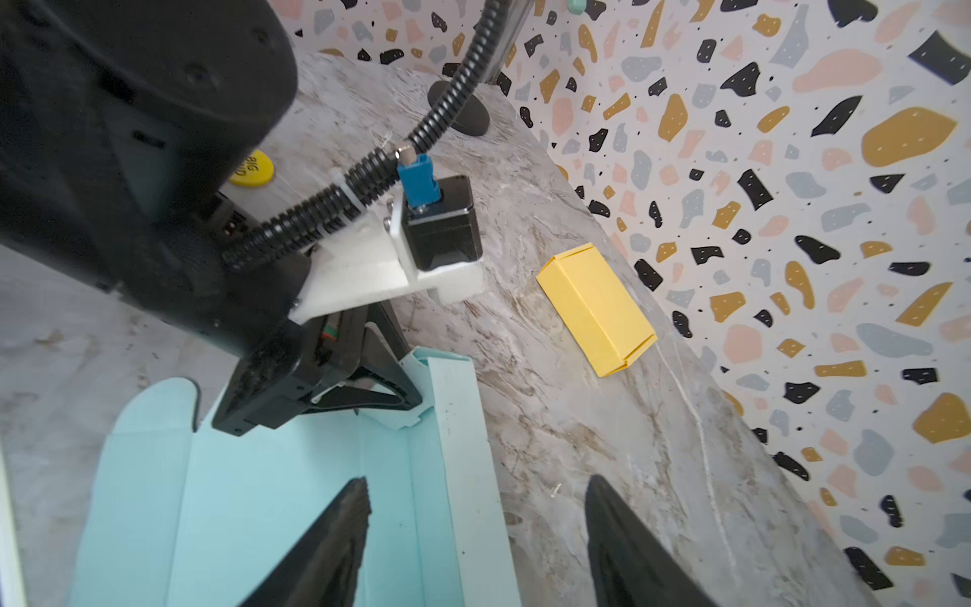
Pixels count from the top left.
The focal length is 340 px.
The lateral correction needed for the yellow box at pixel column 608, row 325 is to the right.
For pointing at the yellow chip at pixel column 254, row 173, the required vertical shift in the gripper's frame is up.
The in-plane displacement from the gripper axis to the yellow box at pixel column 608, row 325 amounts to 16.7 cm to the right and 13.0 cm down.
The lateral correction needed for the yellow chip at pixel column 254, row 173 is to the left.
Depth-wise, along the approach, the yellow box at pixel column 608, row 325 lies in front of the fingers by 30.1 cm.
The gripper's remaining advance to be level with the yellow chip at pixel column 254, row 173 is 29.0 cm.
